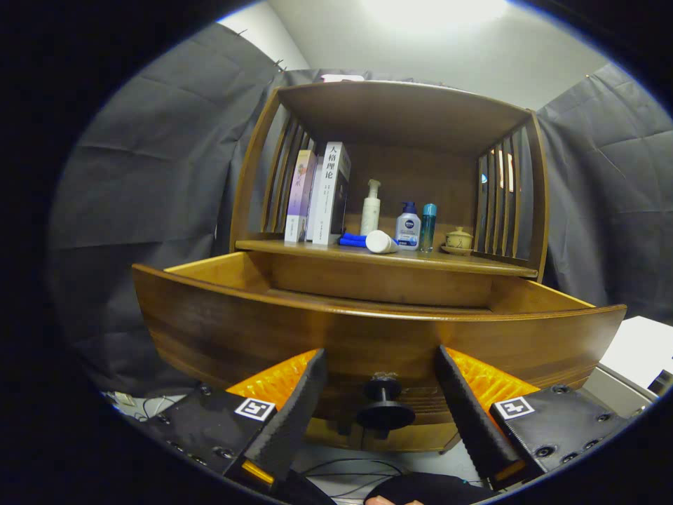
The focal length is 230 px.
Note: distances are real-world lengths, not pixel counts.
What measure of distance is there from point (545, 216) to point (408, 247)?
1.070 ft

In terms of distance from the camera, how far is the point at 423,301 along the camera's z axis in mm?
403

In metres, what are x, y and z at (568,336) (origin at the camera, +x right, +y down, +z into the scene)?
(0.183, 0.079, 0.100)

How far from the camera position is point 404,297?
0.410 m

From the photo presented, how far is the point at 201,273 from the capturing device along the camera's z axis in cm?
26.4

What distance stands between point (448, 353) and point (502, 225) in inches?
17.32

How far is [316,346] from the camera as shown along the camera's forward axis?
0.133m

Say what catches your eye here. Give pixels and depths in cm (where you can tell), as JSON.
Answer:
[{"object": "white tube", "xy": [381, 242], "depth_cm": 34.5}, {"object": "drawer knob", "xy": [385, 407]}]

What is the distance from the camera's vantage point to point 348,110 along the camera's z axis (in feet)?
1.424

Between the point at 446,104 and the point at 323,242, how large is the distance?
41.9 centimetres

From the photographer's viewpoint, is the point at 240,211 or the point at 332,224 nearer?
the point at 240,211

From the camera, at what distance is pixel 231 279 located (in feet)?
1.108

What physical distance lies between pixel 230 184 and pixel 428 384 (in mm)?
999

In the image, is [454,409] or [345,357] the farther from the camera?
[345,357]

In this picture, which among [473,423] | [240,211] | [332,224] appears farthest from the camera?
[332,224]

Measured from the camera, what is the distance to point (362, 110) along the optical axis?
1.396ft

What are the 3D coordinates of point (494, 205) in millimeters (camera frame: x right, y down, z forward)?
(378, -139, 455)

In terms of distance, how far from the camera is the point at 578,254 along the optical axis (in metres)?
0.582
